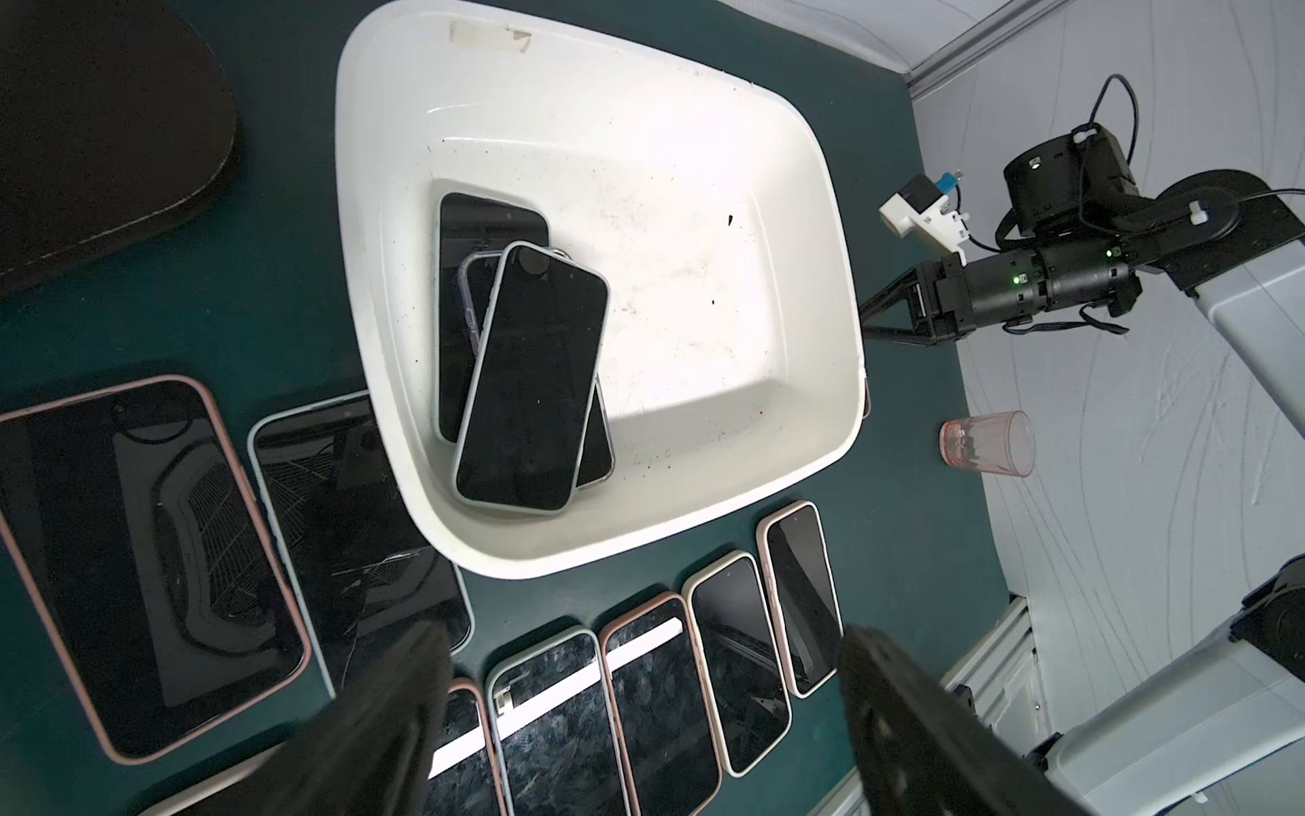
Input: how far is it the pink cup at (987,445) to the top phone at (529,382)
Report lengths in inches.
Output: 21.4 in
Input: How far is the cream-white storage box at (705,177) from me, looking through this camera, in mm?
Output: 403 mm
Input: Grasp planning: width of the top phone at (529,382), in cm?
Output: 7.0 cm
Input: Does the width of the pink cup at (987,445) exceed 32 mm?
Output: yes
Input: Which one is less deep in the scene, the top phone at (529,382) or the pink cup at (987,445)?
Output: the top phone
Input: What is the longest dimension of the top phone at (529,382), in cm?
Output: 14.1 cm
